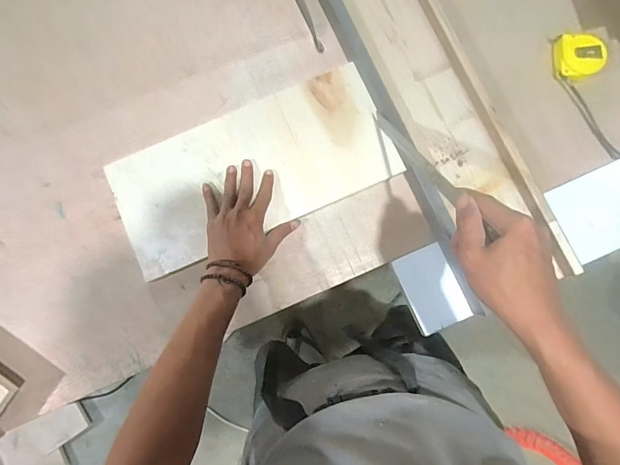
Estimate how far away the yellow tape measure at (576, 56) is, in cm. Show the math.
Endpoints: (552, 56), (608, 56)
Real span ≈ 8.7 cm
Apparent span = 608 − 552 = 56 px
Focal length ≈ 380 px
Distance from the camera = focal length × real span ÷ apparent span = 380 × 8.7 ÷ 56 = 59.0 cm
